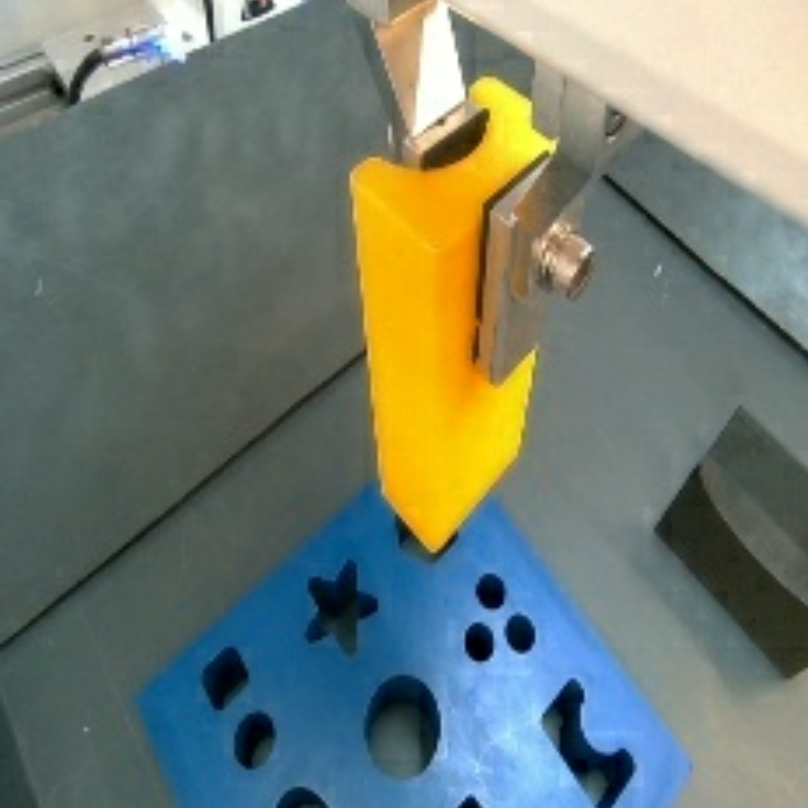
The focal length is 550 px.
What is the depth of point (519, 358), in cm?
14.2
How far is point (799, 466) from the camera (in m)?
0.424
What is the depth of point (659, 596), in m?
0.411
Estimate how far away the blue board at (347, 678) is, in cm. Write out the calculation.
True size ~ 27.7 cm
Edges: (159, 678), (627, 678)
Size in pixels = 627 - 159 = 468 px
Depth = focal length * true size / size in pixels = 550 * 27.7 / 468 = 32.6 cm
